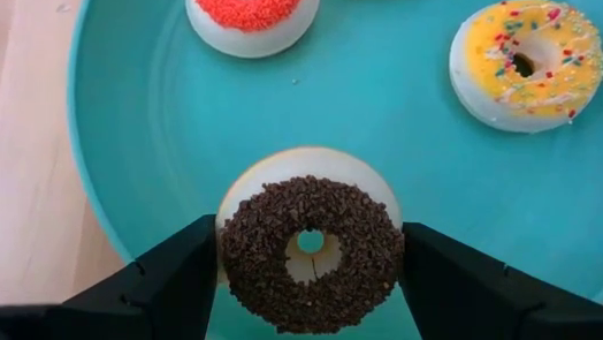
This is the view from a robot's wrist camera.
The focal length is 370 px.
Which 3D move takes the yellow donut at (533, 31) to the dark brown donut at (300, 204), stated as camera left/right, up/down and forward/back distances? No need to be exact.

0.08 meters to the left, 0.06 meters down, 0.04 meters back

Across the image, toward the teal plate at (183, 111), which way does the yellow donut at (533, 31) need to go? Left or right?

left

Depth from the camera, the teal plate at (183, 111) as reference: is the dark brown donut at (300, 204) closer or farther?

closer

Down or up — which way should the gripper shift in the frame to retreat from the teal plate at (183, 111)?

down

